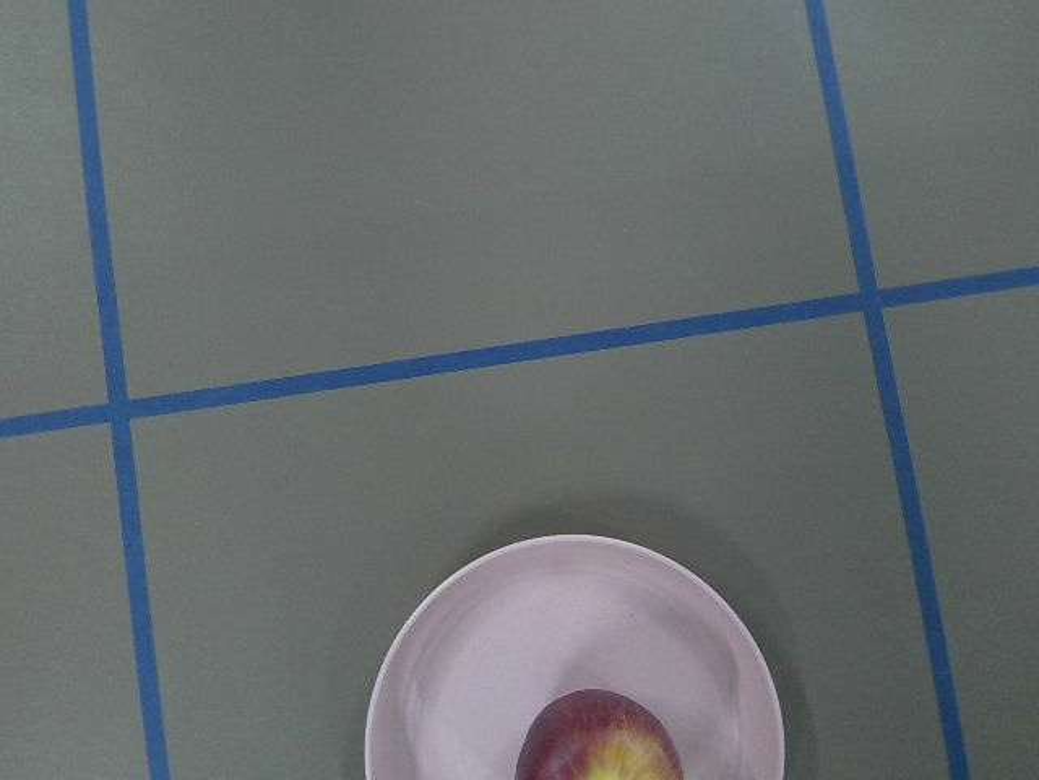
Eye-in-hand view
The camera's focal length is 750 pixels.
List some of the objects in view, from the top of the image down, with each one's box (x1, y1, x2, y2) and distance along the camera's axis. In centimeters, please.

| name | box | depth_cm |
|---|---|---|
| pink plate | [365, 535, 784, 780] | 38.4 |
| red apple | [515, 689, 683, 780] | 32.5 |

